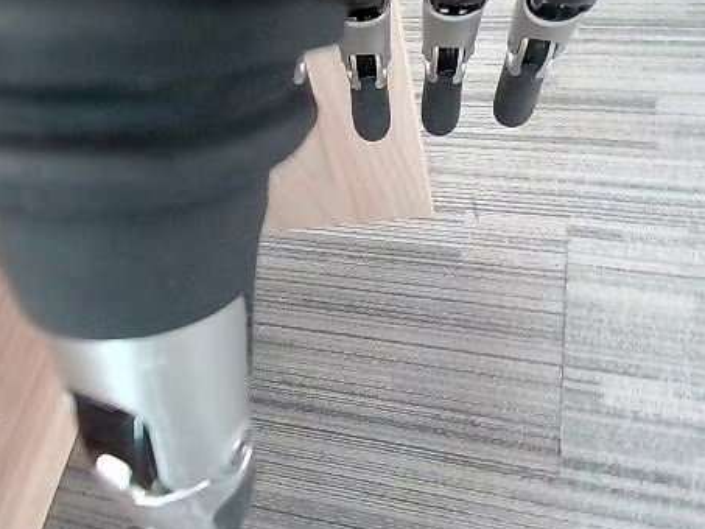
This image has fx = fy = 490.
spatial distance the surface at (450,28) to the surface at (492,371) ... 48.4 cm
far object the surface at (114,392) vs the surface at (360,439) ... the surface at (360,439)
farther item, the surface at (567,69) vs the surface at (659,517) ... the surface at (567,69)
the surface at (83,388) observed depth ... 6.5 cm
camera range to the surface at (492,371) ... 57.4 cm
